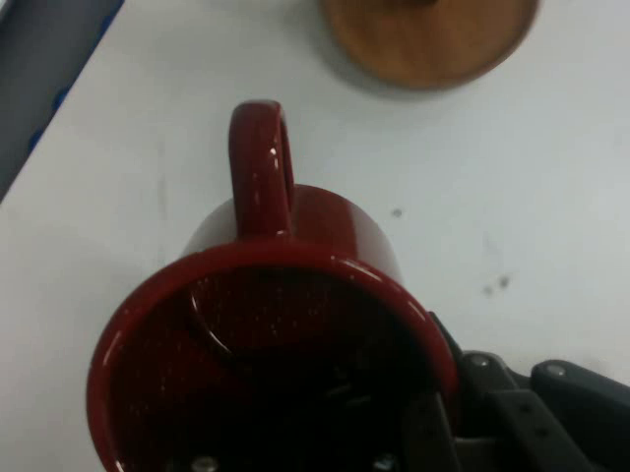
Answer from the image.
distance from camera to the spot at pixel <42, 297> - 40 cm
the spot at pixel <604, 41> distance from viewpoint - 41 cm
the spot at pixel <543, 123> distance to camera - 41 cm
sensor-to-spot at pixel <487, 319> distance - 39 cm
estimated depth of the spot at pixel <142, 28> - 42 cm
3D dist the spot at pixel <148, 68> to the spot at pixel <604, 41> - 32 cm
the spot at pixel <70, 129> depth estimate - 41 cm
